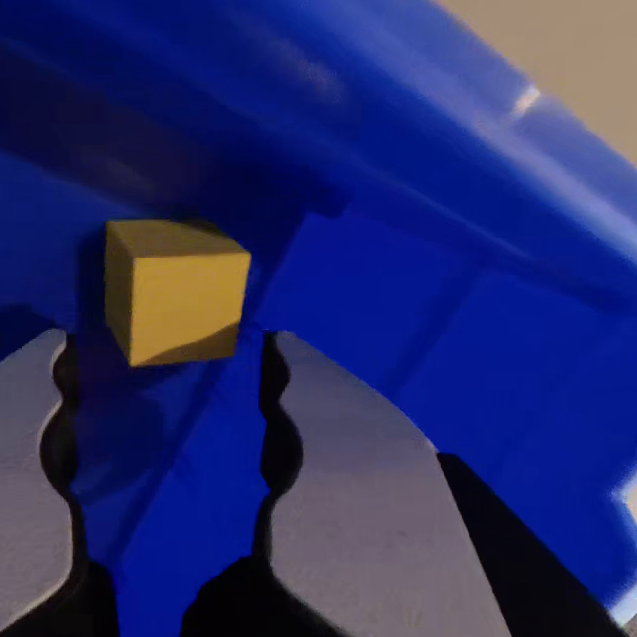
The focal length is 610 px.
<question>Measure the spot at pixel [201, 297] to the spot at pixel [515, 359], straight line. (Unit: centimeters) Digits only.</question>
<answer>6.0</answer>
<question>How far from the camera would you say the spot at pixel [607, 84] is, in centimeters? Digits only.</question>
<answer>19.7</answer>
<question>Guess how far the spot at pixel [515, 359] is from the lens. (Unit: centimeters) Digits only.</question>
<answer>11.8</answer>
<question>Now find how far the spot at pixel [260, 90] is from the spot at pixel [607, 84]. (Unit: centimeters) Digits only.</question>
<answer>16.2</answer>
